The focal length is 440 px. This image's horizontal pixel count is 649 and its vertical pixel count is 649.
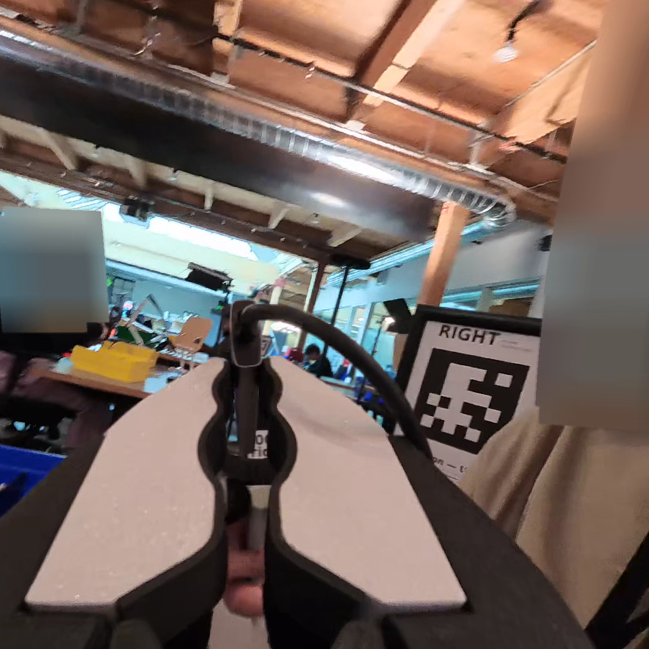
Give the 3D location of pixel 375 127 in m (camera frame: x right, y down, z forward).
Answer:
(0.405, -1.742, 4.530)

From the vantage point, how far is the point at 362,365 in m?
0.104

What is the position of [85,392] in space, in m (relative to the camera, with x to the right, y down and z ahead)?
(-1.148, 0.327, 1.899)

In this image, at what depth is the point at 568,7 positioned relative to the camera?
334.4 centimetres

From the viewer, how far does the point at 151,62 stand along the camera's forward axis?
3.600 metres

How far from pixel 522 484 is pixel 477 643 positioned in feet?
1.342

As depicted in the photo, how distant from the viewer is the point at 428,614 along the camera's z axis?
0.059m

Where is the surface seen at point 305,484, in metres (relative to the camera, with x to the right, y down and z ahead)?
(-0.004, 0.031, 0.079)

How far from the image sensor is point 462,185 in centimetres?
421.8

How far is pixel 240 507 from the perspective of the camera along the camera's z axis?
0.936 ft

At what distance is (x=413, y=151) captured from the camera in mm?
4196

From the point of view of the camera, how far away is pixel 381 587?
0.201 feet

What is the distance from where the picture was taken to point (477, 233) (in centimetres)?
509.8
